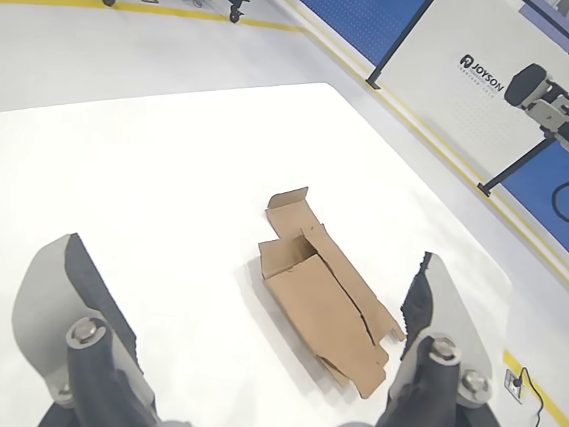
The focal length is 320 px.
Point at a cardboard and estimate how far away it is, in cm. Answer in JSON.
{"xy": [328, 302], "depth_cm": 31.3}
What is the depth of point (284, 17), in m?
2.933
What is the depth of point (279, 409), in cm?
26.1
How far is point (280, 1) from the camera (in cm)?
314.1
